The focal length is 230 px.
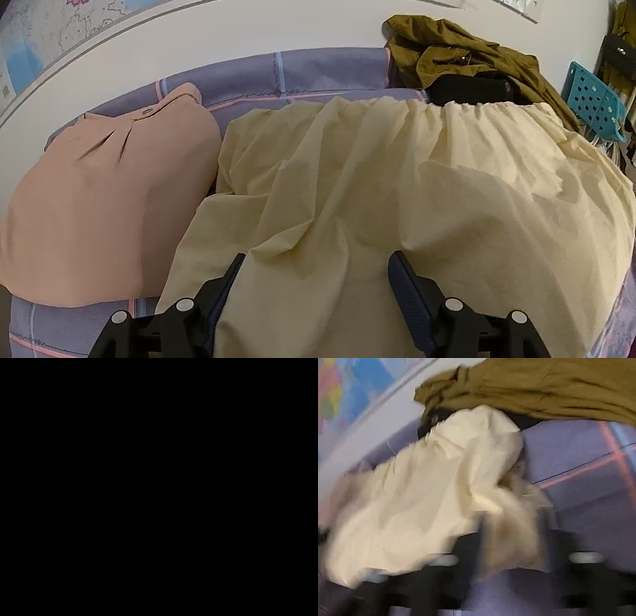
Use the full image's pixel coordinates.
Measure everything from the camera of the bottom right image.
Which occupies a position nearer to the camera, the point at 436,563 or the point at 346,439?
the point at 436,563

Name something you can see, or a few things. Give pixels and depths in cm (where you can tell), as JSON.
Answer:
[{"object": "bare sheet", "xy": [604, 486], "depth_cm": 16.0}, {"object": "yellow garment", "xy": [436, 500]}]

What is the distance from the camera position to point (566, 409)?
0.222 m

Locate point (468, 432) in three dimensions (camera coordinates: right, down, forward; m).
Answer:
(-0.011, -0.066, 0.278)

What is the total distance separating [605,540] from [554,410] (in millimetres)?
155

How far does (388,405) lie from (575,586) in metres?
0.564

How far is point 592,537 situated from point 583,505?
30 mm

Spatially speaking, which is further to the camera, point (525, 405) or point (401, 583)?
point (525, 405)

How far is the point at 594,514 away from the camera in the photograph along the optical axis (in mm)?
154

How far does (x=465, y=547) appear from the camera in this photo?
3.77 inches

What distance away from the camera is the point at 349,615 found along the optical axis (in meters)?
0.060

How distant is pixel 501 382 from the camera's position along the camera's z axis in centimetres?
26.7

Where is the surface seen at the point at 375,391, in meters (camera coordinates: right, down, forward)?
(-0.261, -0.223, 0.496)

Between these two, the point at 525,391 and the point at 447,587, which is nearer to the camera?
the point at 447,587

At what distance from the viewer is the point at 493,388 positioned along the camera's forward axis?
27.7 cm

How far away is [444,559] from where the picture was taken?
8.8cm

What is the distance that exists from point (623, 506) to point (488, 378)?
0.233 meters

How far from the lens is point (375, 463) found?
62.5 centimetres
